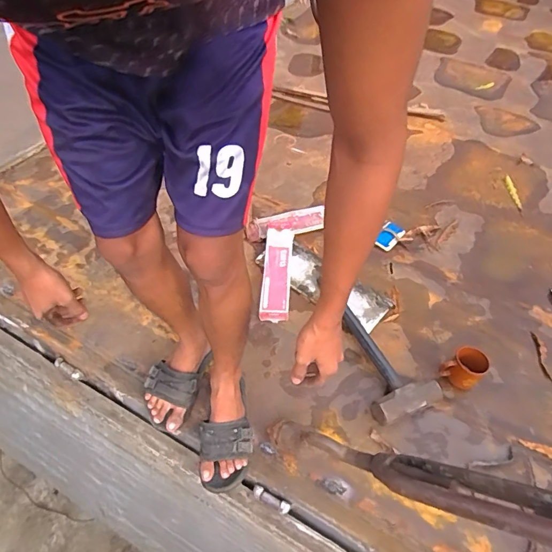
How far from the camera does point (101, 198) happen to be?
0.541 m

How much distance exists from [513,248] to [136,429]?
120.9 centimetres

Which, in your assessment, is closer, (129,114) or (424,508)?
(129,114)

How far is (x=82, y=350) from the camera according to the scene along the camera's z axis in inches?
40.58

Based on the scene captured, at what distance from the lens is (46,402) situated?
3.587ft

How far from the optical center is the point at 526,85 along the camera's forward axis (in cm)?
195.5

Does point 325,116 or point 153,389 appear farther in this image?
point 325,116

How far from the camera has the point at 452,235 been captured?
1332mm

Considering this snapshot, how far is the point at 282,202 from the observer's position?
140.1cm

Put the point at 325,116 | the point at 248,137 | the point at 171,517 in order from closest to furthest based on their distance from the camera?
the point at 248,137, the point at 171,517, the point at 325,116

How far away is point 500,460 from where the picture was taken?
0.907 metres

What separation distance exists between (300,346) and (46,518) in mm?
1789

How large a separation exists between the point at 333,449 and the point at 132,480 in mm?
605

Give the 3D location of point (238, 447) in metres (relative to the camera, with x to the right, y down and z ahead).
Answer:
(-0.076, 0.352, 0.855)

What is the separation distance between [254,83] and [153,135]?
150 millimetres

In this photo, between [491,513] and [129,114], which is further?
[491,513]

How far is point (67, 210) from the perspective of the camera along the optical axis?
1297mm

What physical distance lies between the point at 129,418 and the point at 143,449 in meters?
0.079

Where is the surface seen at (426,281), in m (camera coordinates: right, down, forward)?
(0.442, 0.015, 1.229)

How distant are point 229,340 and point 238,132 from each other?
378 mm

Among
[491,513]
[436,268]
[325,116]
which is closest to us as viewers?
[491,513]

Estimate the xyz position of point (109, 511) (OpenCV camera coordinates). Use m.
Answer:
(-0.538, 0.763, 1.350)

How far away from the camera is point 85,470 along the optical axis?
1224 mm
